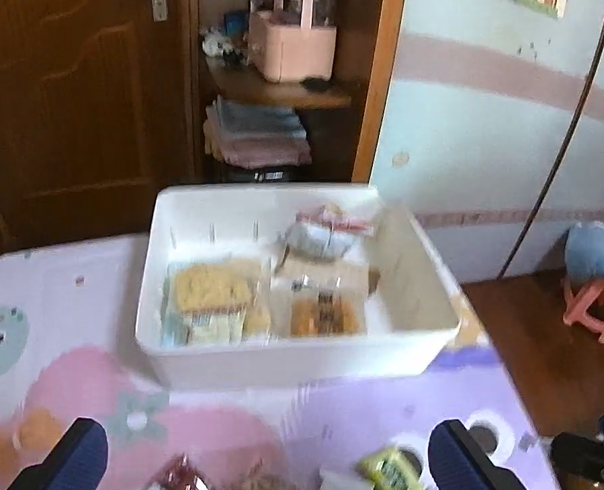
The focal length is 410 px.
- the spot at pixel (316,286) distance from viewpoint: 46.6cm
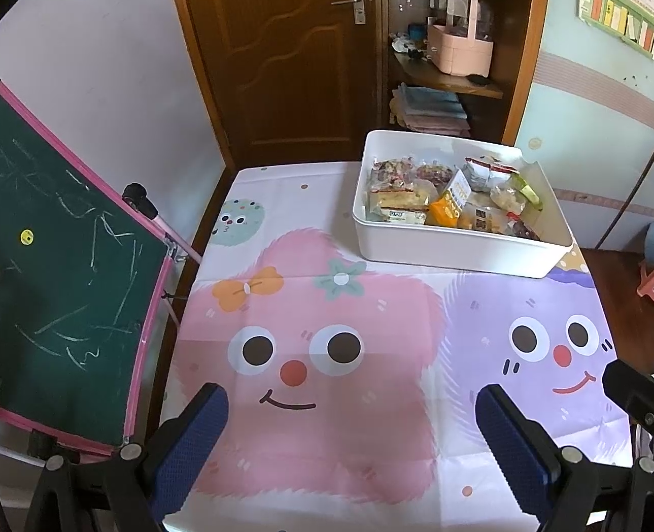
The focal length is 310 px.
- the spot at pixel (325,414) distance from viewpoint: 33.1cm
